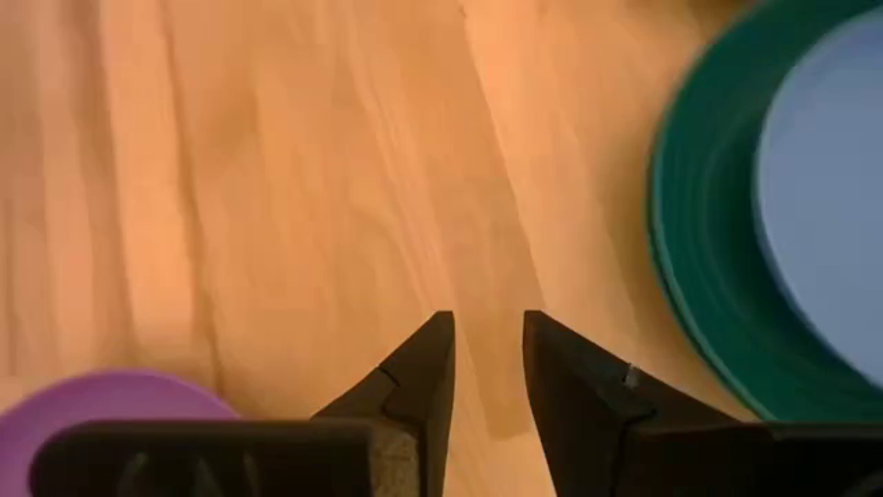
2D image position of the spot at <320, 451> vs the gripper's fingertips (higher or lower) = lower
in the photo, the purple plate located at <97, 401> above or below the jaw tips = below
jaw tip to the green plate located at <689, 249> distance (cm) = 16.0
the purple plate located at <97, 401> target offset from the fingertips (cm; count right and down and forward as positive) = [-19.5, 10.1, 9.7]
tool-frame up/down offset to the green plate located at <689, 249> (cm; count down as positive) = 2.1
